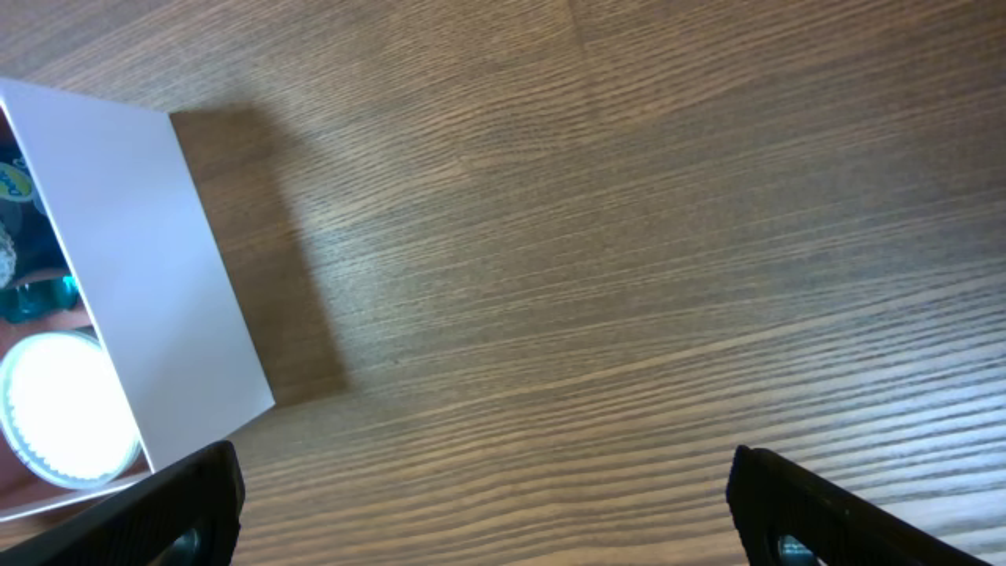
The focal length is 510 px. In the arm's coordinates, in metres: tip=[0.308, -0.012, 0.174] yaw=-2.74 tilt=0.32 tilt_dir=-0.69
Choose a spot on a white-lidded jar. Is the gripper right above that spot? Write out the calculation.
White-lidded jar: pixel (68, 425)
Where the gripper would land: (552, 296)
Gap right in the image: about -0.233 m
Gap up in the image: about -0.060 m
Image right, in the arm's axes = (cos(yaw), sin(yaw)) = (cos(-2.74), sin(-2.74)) = (-0.920, -0.391)
Image up, in the arm's axes = (-sin(yaw), cos(yaw)) = (0.391, -0.920)
Move = gap right * image right + gap up * image up = -0.233 * (-0.920, -0.391) + (-0.060) * (0.391, -0.920) = (0.191, 0.146) m
Goal = tip + move = (0.308, -0.012) + (0.191, 0.146) = (0.499, 0.134) m
Length of the move = sqrt(0.191^2 + 0.146^2) = 0.240 m
Lined up (within 0.02 m)? 0.240 >= 0.02, so no
